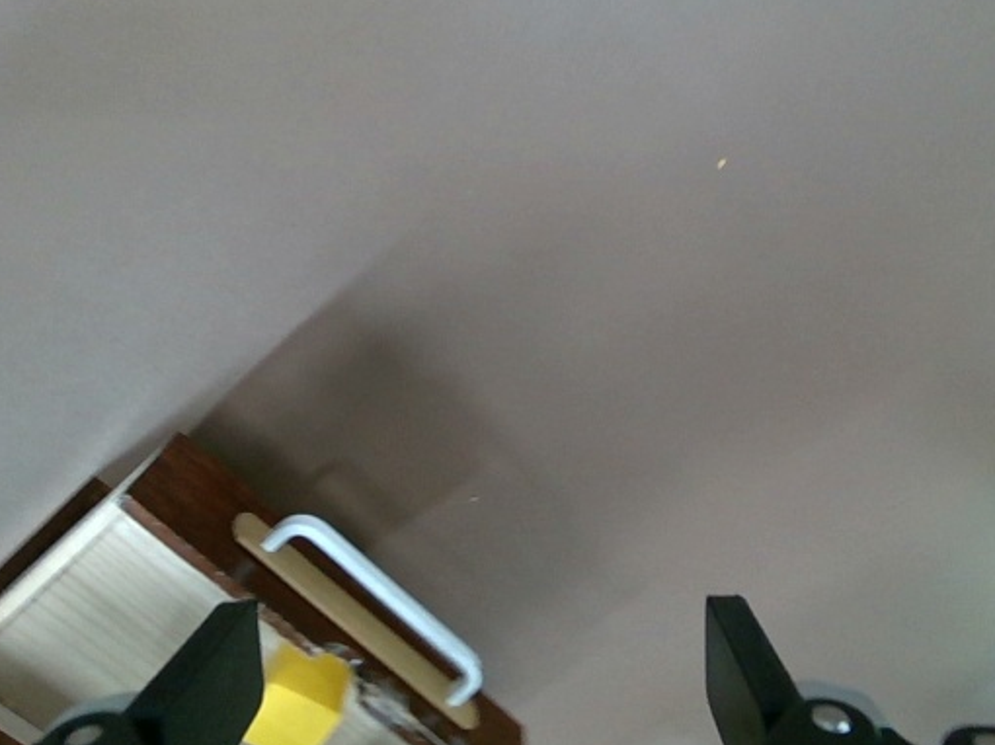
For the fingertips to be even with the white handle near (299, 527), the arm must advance 27 cm.
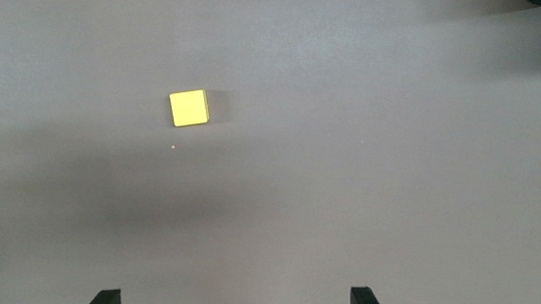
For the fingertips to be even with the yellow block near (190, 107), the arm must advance 43 cm.
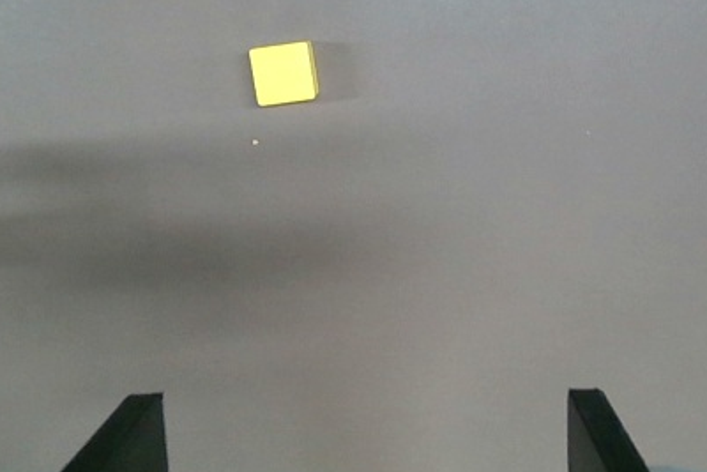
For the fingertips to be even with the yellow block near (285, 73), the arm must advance 43 cm.
